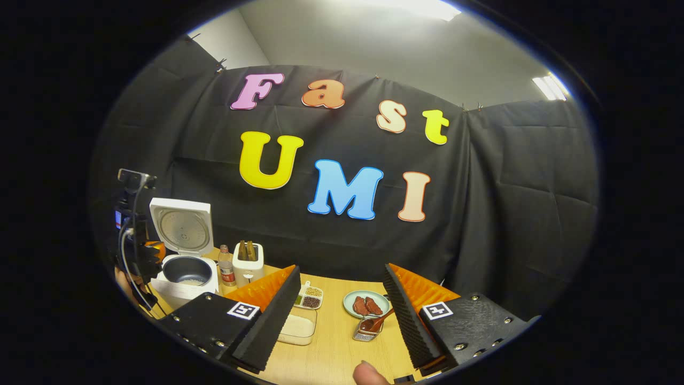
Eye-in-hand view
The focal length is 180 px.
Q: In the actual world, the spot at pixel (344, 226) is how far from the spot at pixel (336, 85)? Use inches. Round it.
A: 35 inches.
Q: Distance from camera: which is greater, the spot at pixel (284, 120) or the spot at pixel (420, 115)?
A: The spot at pixel (420, 115).
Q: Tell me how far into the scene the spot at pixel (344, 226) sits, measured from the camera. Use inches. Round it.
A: 34 inches.
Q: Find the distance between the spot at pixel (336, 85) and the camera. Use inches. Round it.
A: 31 inches.
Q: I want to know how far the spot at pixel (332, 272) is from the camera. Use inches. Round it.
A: 35 inches.
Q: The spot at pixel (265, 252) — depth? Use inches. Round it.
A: 32 inches.
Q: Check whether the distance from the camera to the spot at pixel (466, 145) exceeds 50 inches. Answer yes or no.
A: No.
